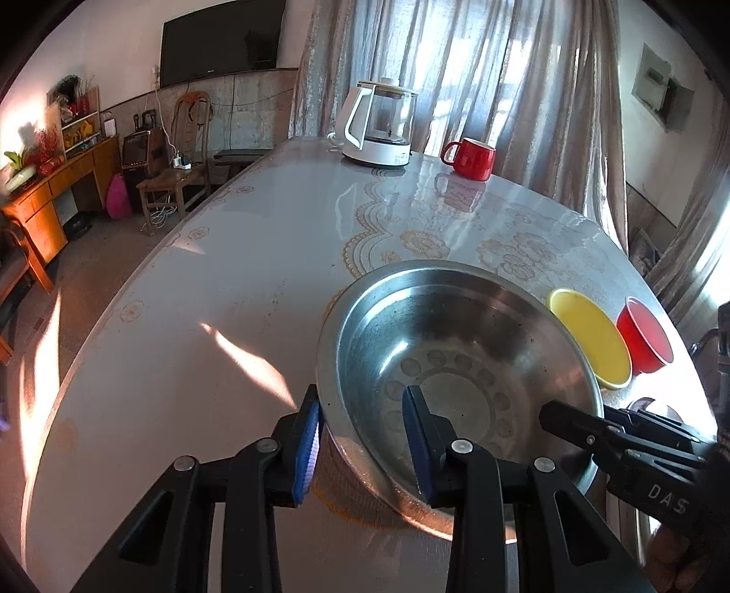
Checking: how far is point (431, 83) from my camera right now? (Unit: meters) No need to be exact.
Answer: 1.16 meters.
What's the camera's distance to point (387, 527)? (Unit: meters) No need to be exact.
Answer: 0.12 meters.
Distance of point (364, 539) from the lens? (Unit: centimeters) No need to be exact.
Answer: 11 centimeters.
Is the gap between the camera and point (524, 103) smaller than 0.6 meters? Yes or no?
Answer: No.
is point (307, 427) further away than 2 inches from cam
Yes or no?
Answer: Yes.
